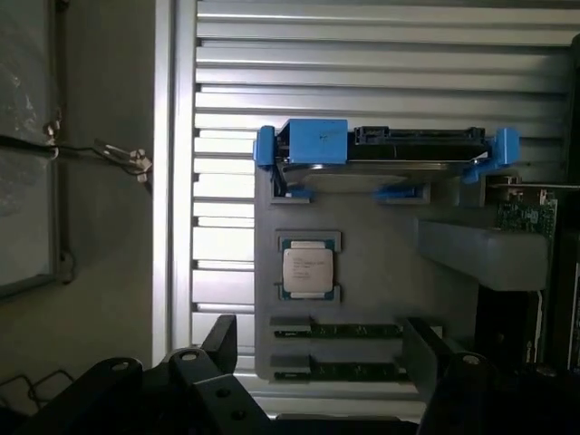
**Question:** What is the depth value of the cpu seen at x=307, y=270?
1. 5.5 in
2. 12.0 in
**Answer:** 2

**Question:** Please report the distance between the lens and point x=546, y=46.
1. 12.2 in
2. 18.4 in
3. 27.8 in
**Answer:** 1

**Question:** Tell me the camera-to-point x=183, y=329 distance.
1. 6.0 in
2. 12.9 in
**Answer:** 2

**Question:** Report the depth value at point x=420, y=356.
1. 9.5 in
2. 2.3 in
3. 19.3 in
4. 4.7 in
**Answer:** 4

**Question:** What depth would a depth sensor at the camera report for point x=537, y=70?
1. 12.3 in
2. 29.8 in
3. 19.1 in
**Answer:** 1

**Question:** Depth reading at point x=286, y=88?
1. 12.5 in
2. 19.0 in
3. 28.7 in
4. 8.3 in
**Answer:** 1

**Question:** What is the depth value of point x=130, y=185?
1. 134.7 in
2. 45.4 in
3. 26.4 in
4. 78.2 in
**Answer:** 2

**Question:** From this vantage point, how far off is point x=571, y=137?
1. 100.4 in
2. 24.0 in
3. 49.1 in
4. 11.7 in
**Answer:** 4

